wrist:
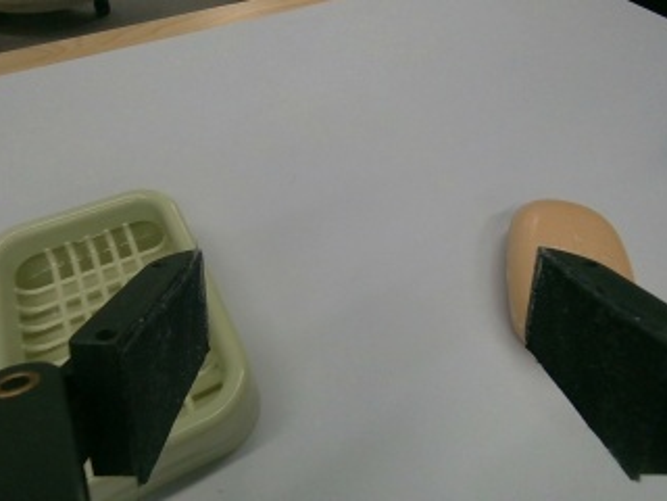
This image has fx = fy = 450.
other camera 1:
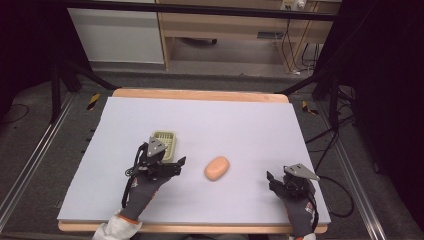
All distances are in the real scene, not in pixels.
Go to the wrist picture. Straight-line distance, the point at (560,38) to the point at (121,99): 36 cm.
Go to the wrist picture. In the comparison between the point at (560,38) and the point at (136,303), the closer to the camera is the point at (136,303).
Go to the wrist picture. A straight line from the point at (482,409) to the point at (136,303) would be 16 cm long.
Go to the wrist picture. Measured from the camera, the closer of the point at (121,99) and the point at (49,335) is the point at (49,335).
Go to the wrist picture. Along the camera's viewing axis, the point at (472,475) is 17 cm out.
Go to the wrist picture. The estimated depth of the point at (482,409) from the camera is 19 cm.
